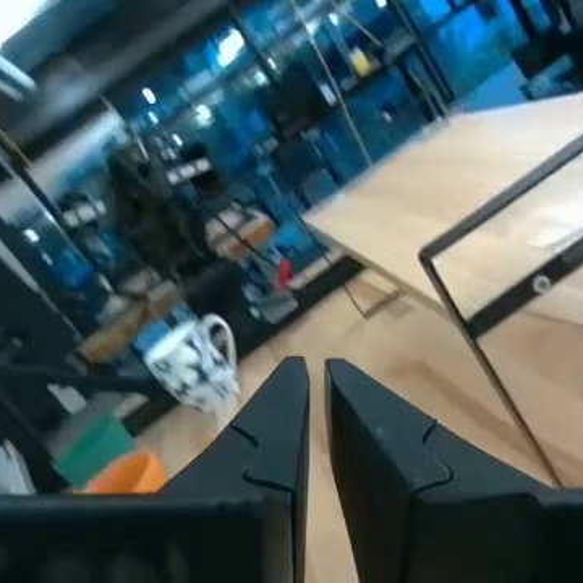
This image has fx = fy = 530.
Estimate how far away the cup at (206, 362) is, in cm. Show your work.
Physical span ≈ 10.2 cm
Endpoints: (172, 393), (233, 340)
Apparent span = √((233 - 172)² + (393 - 340)²) = 81 px
Distance = focal length · physical span / apparent span = 530 · 10.2 / 81 = 66.7 cm
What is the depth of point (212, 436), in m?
0.619
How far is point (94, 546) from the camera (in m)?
0.035
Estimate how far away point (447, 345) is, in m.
0.485
